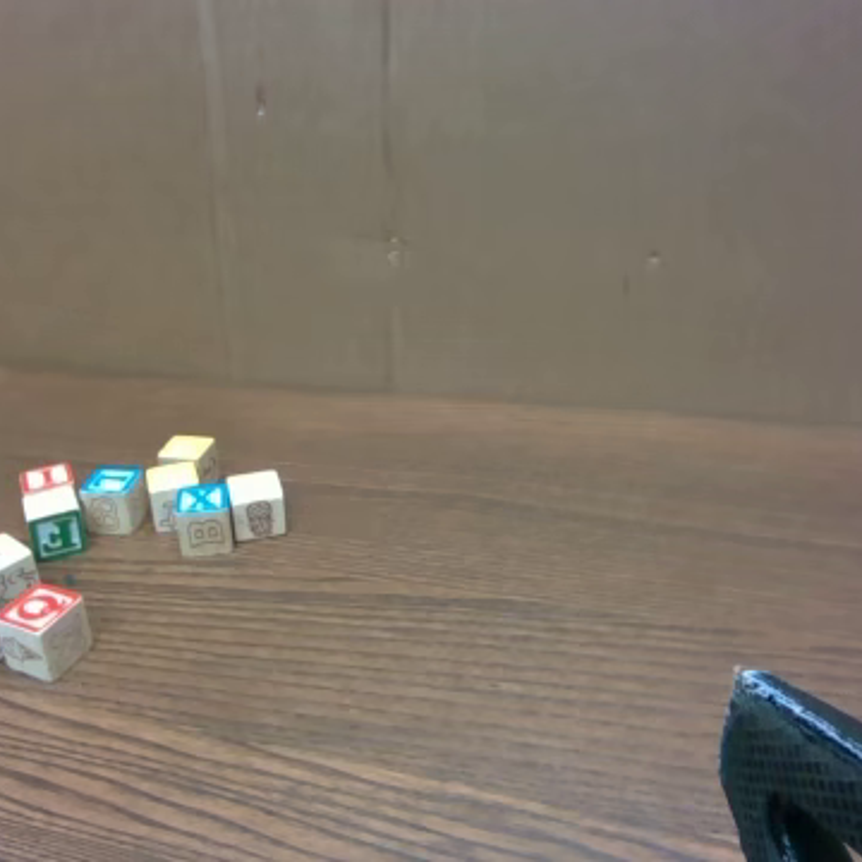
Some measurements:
If we only count the gripper's forward direction, how far is the blue-lettered block located at (202, 513) from the fingertips?
(A) 0.489m
(B) 0.192m
(C) 0.306m
Answer: C
Where is the blue-lettered block located at (202, 513) left-right relative to the gripper fingers, and how far?
(A) 0.081m left
(B) 0.081m right
Answer: A
